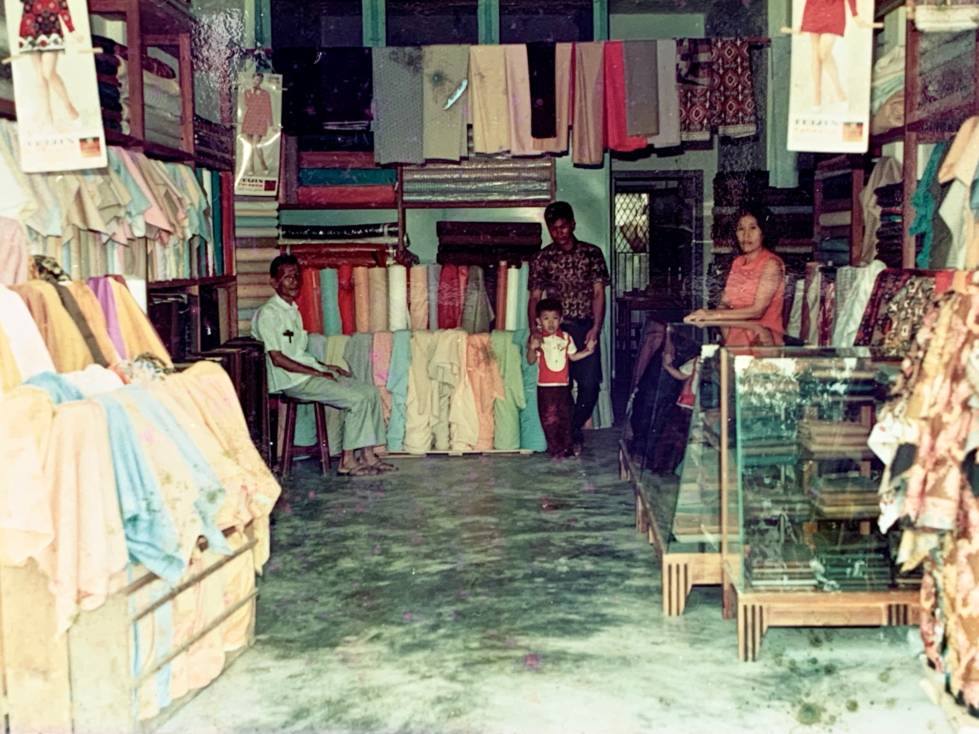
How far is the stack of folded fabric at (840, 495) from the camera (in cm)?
385.0
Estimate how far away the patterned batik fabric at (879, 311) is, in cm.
499.2
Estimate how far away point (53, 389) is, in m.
3.215
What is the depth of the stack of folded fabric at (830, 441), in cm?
383.0
